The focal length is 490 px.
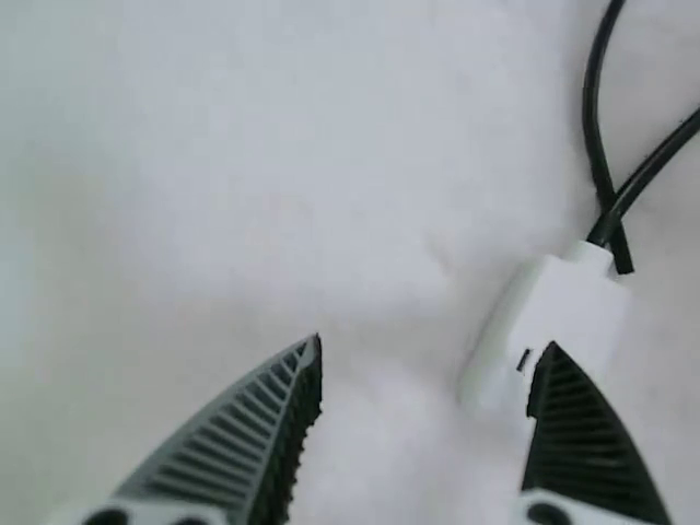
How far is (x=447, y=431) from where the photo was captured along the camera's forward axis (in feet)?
0.528

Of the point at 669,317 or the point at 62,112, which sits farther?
the point at 62,112

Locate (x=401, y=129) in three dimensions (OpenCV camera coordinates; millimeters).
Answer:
(16, -40, 151)

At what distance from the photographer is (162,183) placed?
16.5 centimetres

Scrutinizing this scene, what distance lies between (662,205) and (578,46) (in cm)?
5.1

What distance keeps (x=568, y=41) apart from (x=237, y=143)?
0.338 ft

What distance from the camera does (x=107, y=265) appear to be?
0.172 m

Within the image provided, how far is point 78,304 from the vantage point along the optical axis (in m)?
0.175

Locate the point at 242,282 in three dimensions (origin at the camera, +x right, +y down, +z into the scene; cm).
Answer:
(-3.6, 0.7, 16.5)

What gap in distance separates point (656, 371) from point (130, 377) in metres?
0.172

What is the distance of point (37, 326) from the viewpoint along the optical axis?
17.9 cm

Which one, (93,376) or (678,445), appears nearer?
(678,445)

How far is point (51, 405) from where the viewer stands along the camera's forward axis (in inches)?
7.17

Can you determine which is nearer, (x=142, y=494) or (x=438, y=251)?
(x=142, y=494)

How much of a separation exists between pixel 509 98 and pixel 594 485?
4.18 inches

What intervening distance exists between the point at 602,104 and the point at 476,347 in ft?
0.262

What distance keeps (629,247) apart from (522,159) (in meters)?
0.040

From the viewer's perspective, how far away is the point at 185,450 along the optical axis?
0.089 m

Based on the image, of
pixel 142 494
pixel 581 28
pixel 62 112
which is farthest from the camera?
pixel 62 112

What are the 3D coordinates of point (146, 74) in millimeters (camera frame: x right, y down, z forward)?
(-67, -61, 162)

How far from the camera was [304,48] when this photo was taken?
153mm

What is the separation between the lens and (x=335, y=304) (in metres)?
0.161

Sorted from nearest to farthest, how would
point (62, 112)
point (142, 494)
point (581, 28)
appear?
point (142, 494)
point (581, 28)
point (62, 112)
